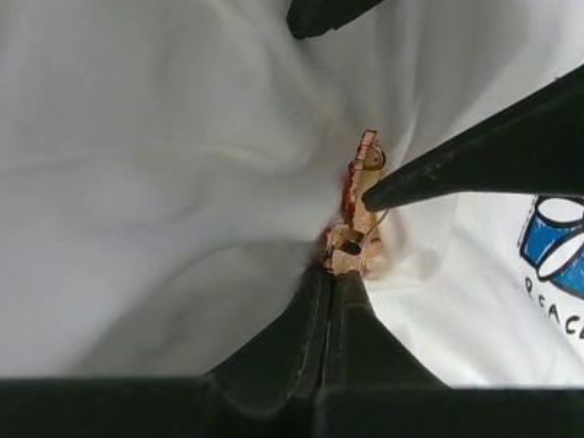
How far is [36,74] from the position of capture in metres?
0.105

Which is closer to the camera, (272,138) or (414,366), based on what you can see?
(414,366)

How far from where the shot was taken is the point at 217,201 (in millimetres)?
127

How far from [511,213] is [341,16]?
0.375 ft

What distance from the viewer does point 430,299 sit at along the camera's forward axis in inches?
7.19

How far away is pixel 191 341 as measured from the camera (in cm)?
13.7

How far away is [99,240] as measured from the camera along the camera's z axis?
117 mm

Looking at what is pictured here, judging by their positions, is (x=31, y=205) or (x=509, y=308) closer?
(x=31, y=205)

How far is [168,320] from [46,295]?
0.026 meters

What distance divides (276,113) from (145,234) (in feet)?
0.133

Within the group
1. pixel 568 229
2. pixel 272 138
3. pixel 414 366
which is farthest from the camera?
pixel 568 229

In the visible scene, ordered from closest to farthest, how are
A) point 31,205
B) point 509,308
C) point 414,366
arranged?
point 414,366 → point 31,205 → point 509,308

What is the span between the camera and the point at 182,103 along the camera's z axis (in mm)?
121

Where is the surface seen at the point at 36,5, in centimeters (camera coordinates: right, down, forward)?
(-4.3, -3.7, 10.2)

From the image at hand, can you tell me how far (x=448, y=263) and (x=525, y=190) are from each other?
4.16 inches

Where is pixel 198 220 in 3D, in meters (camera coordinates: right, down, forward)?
(-0.020, 0.000, 0.125)

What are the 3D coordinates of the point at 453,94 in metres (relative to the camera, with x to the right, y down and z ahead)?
(0.047, -0.036, 0.160)

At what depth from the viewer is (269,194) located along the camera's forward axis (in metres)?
0.134

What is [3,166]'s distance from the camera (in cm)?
11.1

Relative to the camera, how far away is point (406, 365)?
0.277ft

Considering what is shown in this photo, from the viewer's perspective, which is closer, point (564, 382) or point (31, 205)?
point (31, 205)

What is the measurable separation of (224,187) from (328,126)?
3.4 centimetres
